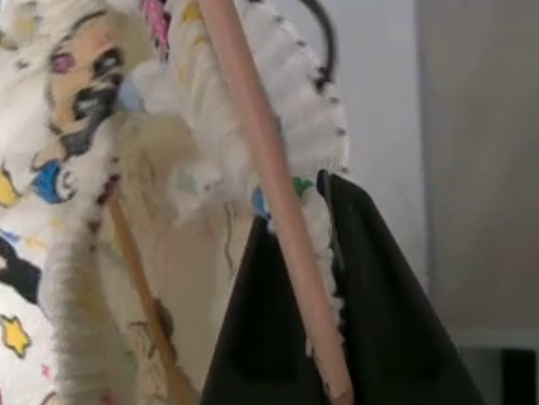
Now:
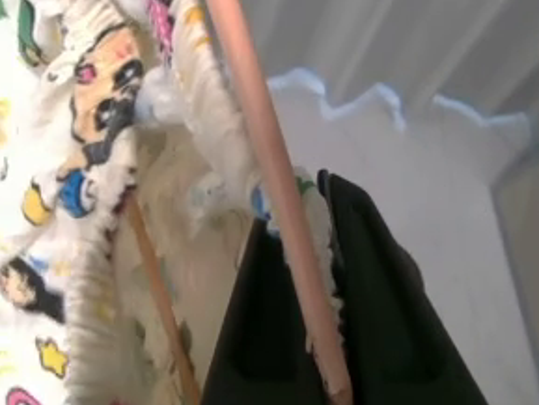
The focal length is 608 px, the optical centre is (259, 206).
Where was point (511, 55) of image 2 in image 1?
out of view
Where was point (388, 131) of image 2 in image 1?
out of view
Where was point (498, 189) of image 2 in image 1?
out of view
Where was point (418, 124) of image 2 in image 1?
out of view
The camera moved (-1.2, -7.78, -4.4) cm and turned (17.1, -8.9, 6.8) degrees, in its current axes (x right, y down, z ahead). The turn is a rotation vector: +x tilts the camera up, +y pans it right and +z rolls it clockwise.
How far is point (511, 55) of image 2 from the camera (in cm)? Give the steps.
In image 1: out of view, so can't triangulate
Estimated depth ≈ 144.2 cm
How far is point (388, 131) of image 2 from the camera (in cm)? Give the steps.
In image 1: out of view, so can't triangulate
Estimated depth ≈ 149.9 cm
